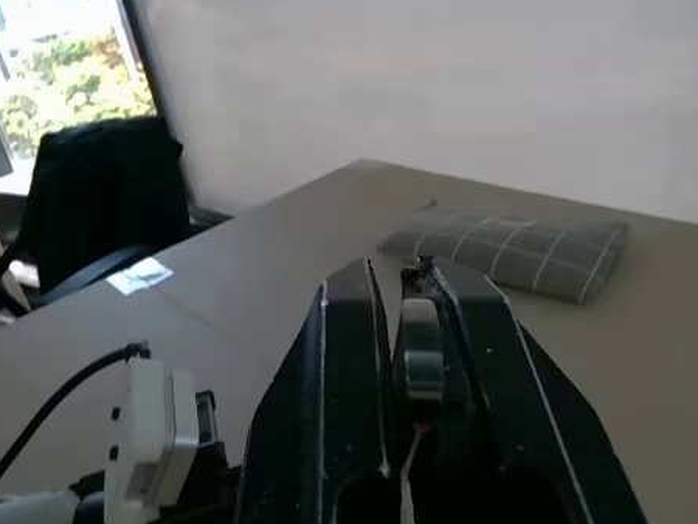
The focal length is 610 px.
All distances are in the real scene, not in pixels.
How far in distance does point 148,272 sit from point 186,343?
0.660 feet

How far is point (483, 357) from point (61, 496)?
10.13 inches

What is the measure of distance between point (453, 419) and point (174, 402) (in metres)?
0.217

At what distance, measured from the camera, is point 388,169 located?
2.865ft

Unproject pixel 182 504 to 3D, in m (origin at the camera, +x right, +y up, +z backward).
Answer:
(-0.070, -0.102, -0.260)

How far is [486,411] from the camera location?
0.063 meters

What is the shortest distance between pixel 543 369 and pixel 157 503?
0.750 feet

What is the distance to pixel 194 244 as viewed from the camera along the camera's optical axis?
30.85 inches

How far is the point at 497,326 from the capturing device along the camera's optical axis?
75 mm

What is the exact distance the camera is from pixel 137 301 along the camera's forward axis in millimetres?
668

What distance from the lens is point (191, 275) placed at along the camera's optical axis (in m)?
0.704

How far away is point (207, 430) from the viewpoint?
271 millimetres

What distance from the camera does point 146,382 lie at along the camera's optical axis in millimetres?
260

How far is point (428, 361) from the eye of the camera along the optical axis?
0.067 meters

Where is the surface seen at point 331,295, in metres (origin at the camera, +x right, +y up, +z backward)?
(-0.002, -0.004, -0.080)

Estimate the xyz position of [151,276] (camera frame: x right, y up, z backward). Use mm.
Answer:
(-235, -17, -719)

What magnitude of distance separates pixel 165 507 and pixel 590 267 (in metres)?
0.395
